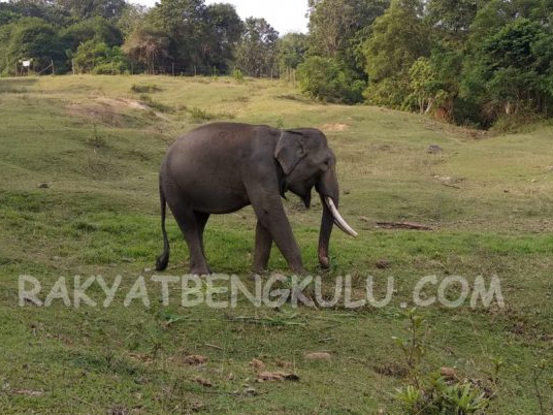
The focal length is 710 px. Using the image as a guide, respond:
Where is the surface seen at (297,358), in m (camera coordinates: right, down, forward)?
(0.19, 1.33, 6.22)

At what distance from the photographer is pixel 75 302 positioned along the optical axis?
7084 mm

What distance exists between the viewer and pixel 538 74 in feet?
103

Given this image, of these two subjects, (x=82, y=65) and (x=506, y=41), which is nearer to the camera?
(x=506, y=41)

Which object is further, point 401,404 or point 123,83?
point 123,83

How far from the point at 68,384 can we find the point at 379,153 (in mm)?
19764

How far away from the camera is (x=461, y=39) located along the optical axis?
38054 millimetres

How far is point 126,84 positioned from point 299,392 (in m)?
38.9

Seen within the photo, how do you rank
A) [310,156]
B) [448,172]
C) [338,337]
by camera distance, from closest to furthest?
1. [338,337]
2. [310,156]
3. [448,172]

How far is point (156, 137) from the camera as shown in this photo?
69.7 feet

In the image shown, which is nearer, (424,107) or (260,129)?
(260,129)

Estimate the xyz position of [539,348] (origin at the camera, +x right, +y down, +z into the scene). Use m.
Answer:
(2.71, 1.45, 7.38)

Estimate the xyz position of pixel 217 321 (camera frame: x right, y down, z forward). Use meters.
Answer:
(-0.58, 1.11, 6.88)

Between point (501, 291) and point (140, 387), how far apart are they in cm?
554

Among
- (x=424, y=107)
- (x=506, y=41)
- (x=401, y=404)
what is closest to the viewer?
(x=401, y=404)

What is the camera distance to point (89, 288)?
7.80m

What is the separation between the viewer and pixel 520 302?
8437 millimetres

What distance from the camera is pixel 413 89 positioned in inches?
1487

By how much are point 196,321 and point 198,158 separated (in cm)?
312

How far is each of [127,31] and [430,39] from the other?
3636 centimetres

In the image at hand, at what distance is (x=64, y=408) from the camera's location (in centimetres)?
418

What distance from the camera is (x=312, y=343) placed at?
663 cm

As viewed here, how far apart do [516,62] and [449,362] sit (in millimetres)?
28256
